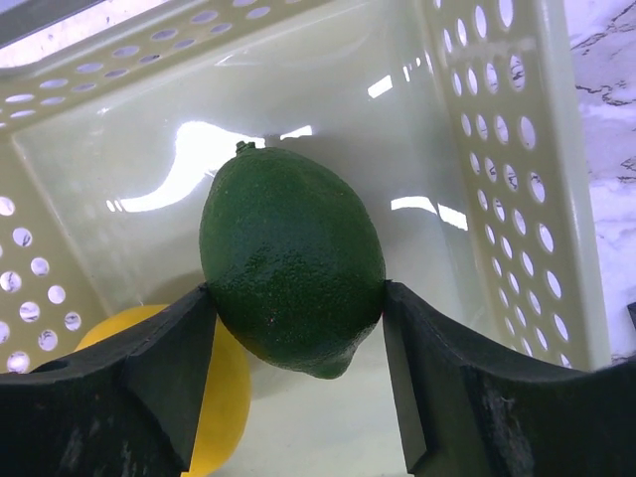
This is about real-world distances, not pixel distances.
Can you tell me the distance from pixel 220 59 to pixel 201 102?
2.0cm

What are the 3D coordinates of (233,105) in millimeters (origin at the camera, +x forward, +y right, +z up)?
(168, -38, 59)

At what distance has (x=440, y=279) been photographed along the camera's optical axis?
0.619 ft

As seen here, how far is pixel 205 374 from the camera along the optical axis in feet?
0.40

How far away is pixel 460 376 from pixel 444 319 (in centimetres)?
3.5

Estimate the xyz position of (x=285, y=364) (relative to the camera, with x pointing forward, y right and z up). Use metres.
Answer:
(0.132, -0.012, -0.042)

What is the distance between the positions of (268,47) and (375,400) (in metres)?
0.18

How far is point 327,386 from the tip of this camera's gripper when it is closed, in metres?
0.09

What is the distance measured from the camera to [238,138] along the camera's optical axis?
0.565 ft

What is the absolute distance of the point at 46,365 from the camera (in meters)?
0.07

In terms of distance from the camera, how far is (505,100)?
104mm

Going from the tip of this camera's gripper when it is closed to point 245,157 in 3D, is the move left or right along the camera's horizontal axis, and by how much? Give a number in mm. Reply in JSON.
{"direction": "left", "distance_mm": 21}

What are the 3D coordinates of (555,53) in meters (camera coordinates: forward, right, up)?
(0.079, 0.048, 0.039)

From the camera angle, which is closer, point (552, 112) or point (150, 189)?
point (552, 112)

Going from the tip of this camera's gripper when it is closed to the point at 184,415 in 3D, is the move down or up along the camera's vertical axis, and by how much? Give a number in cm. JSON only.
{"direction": "down", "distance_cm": 2.7}

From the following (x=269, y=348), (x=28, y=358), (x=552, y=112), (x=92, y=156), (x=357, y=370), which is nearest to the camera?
(x=552, y=112)

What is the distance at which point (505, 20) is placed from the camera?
0.299ft

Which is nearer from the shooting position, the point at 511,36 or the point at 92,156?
the point at 511,36

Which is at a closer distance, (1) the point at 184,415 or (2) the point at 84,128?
(1) the point at 184,415

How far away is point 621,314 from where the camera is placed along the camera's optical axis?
7.42 inches

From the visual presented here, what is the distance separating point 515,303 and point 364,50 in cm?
11.8

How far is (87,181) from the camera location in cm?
18.4

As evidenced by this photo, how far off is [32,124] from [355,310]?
16.7 centimetres

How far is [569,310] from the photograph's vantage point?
10.6 cm

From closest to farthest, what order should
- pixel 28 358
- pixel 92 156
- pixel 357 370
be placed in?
pixel 28 358, pixel 92 156, pixel 357 370

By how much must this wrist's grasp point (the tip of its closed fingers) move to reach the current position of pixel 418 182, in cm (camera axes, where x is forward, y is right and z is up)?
(2.5, 4.9, 4.6)

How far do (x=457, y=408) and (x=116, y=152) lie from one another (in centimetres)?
17.6
